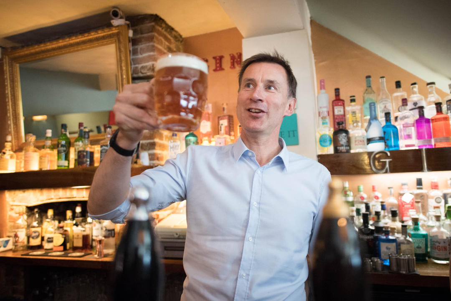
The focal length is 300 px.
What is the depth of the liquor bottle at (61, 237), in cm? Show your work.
Edges: (61, 223), (60, 251)
Physical span ≈ 24.3 cm
Span in the image = √((61 − 60)² + (251 − 223)²) = 28 px
Distance = focal length × physical span / span in the image = 300 × 24.3 / 28 = 260.4 cm
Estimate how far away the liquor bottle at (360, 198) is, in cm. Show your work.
Edges: (362, 184), (359, 208)
Physical span ≈ 17.2 cm
Span in the image = √((362 − 359)² + (208 − 184)²) = 24 px
Distance = focal length × physical span / span in the image = 300 × 17.2 / 24 = 215.0 cm
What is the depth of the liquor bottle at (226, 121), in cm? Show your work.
Edges: (225, 103), (226, 134)
Physical span ≈ 25.7 cm
Span in the image = √((226 − 225)² + (134 − 103)²) = 31 px
Distance = focal length × physical span / span in the image = 300 × 25.7 / 31 = 248.7 cm
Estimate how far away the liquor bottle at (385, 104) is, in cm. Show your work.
Edges: (380, 77), (385, 124)
Physical span ≈ 33.3 cm
Span in the image = √((385 − 380)² + (124 − 77)²) = 47 px
Distance = focal length × physical span / span in the image = 300 × 33.3 / 47 = 212.6 cm
